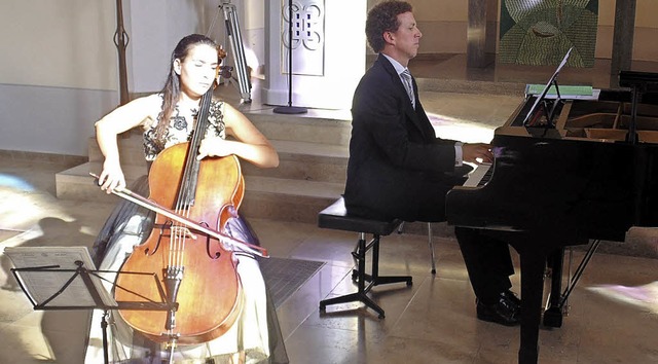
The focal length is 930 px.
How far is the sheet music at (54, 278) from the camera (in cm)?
261.5
